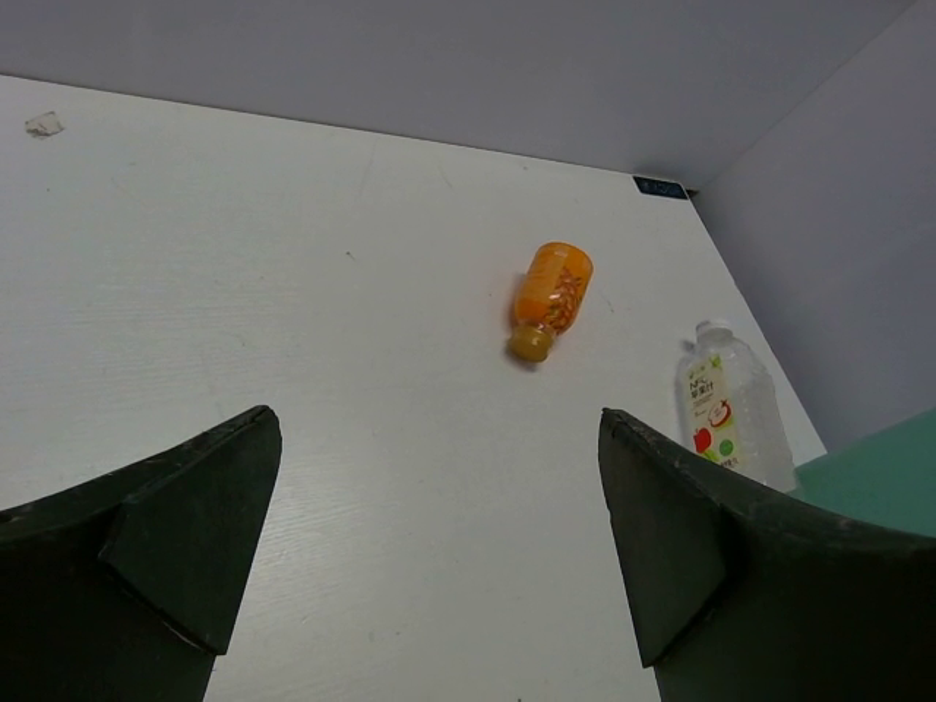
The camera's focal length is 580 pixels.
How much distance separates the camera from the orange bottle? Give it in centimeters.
55.6 centimeters
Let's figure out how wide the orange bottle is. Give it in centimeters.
6.0 centimeters
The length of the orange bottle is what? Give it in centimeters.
12.7 centimeters
